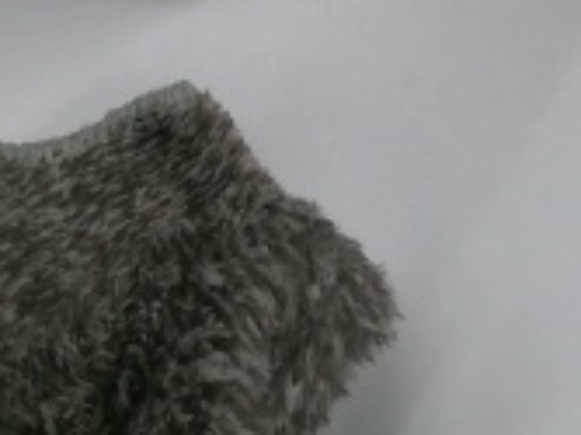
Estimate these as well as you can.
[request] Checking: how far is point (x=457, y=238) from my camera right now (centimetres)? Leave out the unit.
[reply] 19.0
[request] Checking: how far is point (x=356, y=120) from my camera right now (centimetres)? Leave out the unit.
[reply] 20.3
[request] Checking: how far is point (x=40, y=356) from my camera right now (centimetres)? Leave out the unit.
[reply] 11.7
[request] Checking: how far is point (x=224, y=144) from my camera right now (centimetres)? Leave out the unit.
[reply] 17.1
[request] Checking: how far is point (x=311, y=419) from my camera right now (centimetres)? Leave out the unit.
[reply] 13.1
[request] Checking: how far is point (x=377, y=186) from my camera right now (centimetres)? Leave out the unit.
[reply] 19.4
